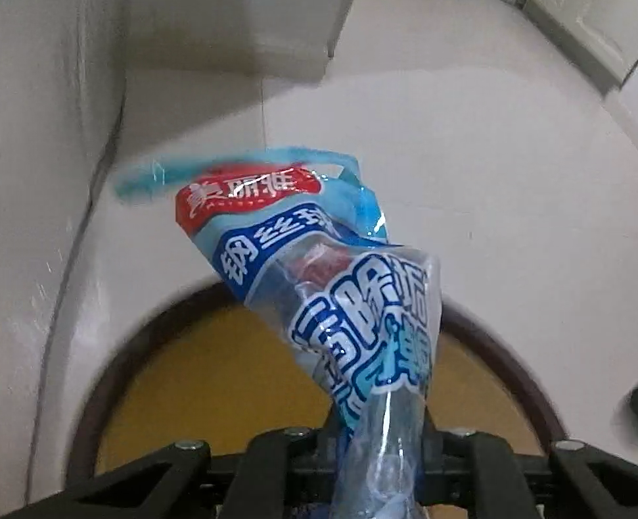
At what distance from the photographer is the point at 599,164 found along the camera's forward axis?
1091mm

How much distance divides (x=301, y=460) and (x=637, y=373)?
0.764 meters

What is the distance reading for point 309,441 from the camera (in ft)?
0.336

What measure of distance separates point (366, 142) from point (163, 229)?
1.304ft

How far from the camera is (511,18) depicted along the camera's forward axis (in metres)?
1.797

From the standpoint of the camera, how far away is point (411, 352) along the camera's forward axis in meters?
0.115

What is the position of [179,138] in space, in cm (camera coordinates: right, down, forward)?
(-21.3, -18.2, 70.5)

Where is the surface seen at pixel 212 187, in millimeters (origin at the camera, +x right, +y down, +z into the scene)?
(-35, -24, 157)

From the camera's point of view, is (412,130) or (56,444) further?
(412,130)

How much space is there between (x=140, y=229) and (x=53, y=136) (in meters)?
0.208

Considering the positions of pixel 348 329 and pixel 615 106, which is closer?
pixel 348 329

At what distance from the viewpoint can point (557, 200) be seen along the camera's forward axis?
89.5cm

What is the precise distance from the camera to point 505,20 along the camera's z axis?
1.753 meters

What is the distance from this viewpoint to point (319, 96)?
0.889 meters

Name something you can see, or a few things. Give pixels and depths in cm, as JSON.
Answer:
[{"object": "bin", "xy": [144, 343], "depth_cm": 20.5}, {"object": "blue wrapper", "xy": [328, 304], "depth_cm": 12.4}]

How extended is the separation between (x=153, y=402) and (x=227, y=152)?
0.547 meters

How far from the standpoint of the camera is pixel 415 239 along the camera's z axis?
27.55 inches

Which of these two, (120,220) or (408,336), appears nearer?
(408,336)
